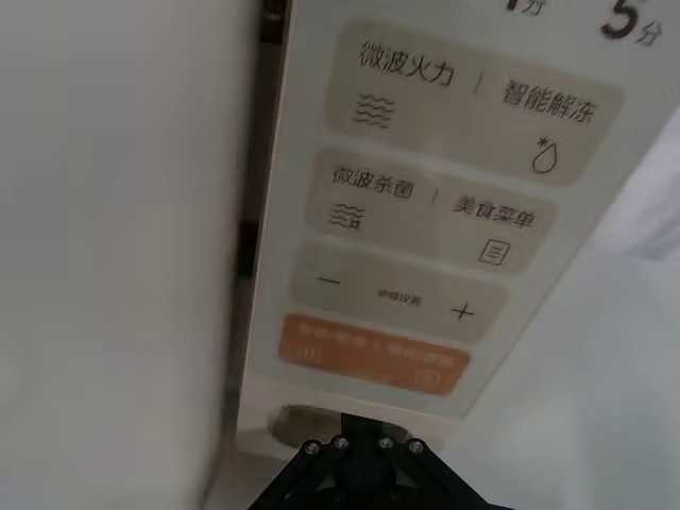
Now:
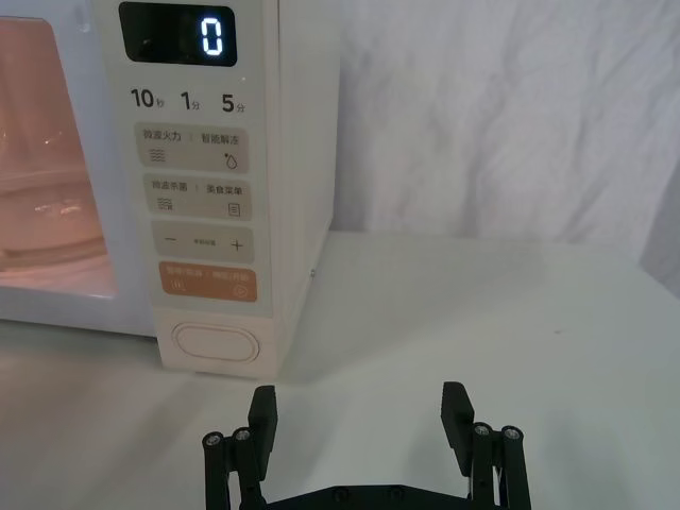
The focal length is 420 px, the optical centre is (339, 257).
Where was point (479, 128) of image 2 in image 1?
hidden
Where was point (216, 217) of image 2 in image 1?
[448, 259]
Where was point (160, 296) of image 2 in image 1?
[269, 364]
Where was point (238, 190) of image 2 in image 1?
[525, 218]
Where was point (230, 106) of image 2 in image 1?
[624, 24]
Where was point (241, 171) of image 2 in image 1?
[556, 182]
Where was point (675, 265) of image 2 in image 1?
out of view
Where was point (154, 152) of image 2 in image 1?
[369, 102]
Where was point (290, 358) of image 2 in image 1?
hidden
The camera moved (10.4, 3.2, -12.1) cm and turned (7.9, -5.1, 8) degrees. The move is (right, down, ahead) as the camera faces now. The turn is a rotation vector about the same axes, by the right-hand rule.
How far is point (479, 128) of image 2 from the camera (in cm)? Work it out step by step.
In image 1: hidden, so can't triangulate
Depth by eye ≈ 53.2 cm
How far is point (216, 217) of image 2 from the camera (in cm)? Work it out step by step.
In image 1: (448, 259)
Lens distortion: small
Corrected for the turn = (448, 259) rotated by (-7.9, 5.1, -8) degrees = (493, 300)
Shift in x = 493 - 216 = 277 px
Pixels from centre = 493 - 339 = 154 px
Depth = (focal length * move right - pixels from centre * move ahead) / shift = (420 * 10.4 - 154 * (-12.1)) / 277 = (4368 - (-1863.4)) / 277 = 6231.4 / 277 = 22.5 cm
